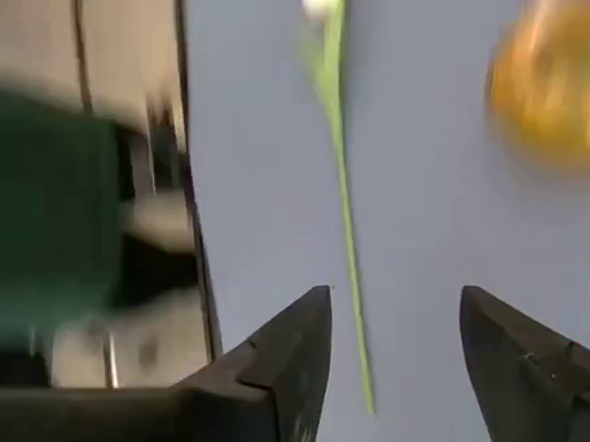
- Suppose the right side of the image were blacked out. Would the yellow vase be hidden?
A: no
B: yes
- B
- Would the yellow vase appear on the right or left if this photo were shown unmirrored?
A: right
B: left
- A
